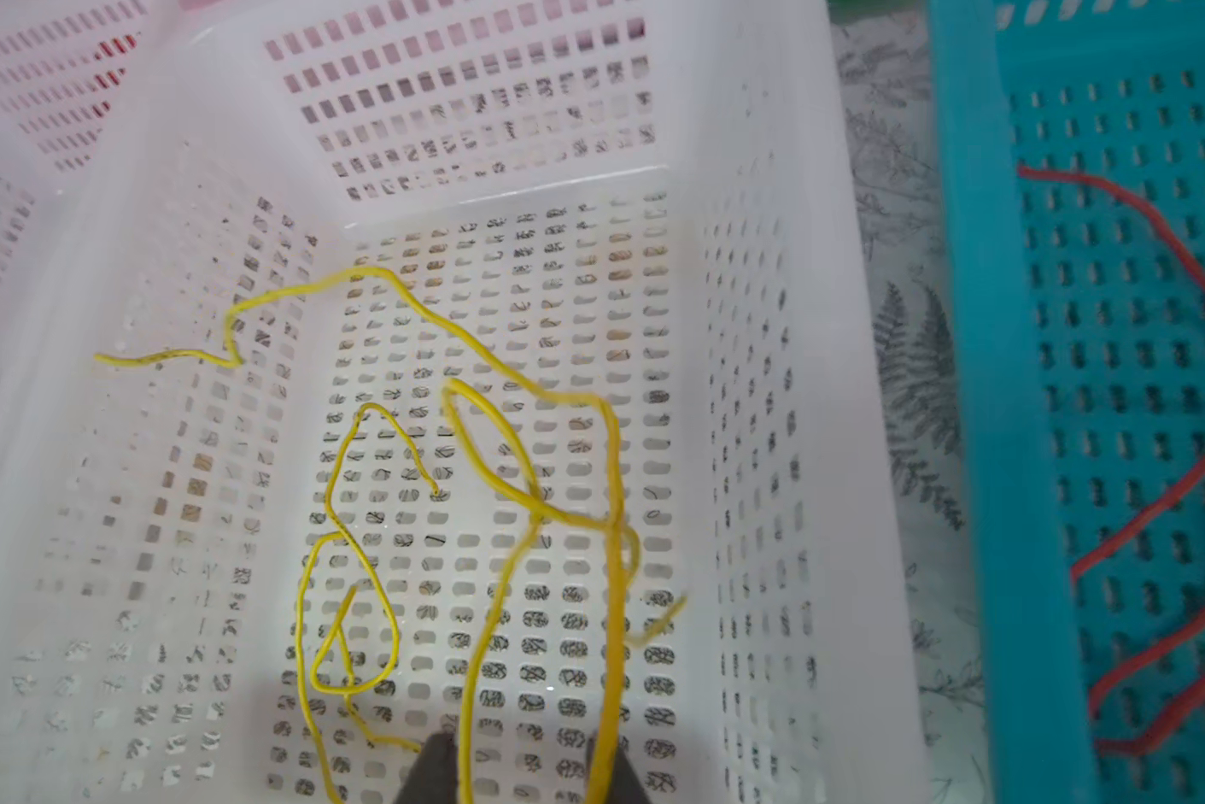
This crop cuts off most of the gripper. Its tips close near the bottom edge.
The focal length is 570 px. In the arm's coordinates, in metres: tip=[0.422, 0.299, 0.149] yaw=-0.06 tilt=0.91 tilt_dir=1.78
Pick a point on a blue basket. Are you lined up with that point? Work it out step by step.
Blue basket: at (1154, 62)
Where the gripper would land if lowered vertically: (628, 729)
Offset right in the picture ≈ 0.218 m
Offset up in the picture ≈ 0.216 m
Picture right, in the arm's axes = (cos(yaw), sin(yaw)) = (cos(-0.06), sin(-0.06)) = (0.998, -0.060)
Picture up, in the arm's axes = (-sin(yaw), cos(yaw)) = (0.060, 0.998)
Move = offset right × picture right + offset up × picture up = 0.218 × (0.998, -0.060) + 0.216 × (0.060, 0.998) = (0.231, 0.202) m
Goal = tip + move = (0.422, 0.299) + (0.231, 0.202) = (0.653, 0.501) m
Distance to move = √(0.231² + 0.202²) = 0.307 m
Lined up (within 0.02 m)? 0.307 ≥ 0.02, so no
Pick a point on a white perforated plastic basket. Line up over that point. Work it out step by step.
White perforated plastic basket: at (550, 130)
Where the gripper would land if lowered vertically: (628, 729)
Offset right in the picture ≈ -0.012 m
Offset up in the picture ≈ 0.237 m
Picture right, in the arm's axes = (cos(yaw), sin(yaw)) = (cos(-0.06), sin(-0.06)) = (0.998, -0.060)
Picture up, in the arm's axes = (-sin(yaw), cos(yaw)) = (0.060, 0.998)
Move = offset right × picture right + offset up × picture up = -0.012 × (0.998, -0.060) + 0.237 × (0.060, 0.998) = (0.002, 0.237) m
Goal = tip + move = (0.422, 0.299) + (0.002, 0.237) = (0.424, 0.536) m
Distance to move = √(0.002² + 0.237²) = 0.237 m
Lined up to begin with (within 0.02 m)? 0.237 ≥ 0.02, so no
